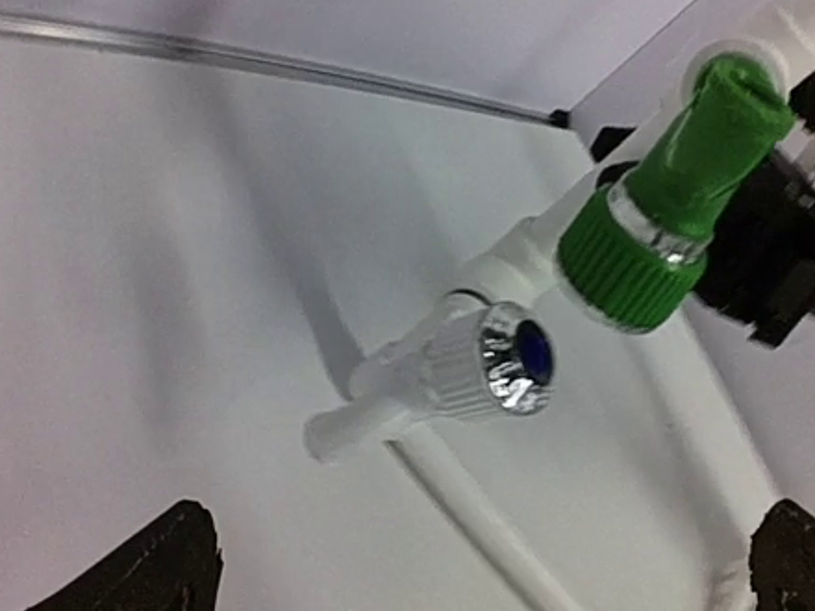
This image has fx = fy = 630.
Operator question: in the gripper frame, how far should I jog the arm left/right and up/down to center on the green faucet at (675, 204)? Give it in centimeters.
The gripper should go 4 centimeters right and 3 centimeters up.
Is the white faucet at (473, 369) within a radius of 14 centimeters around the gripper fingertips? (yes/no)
yes
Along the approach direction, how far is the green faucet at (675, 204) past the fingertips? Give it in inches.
Looks like 3 inches.
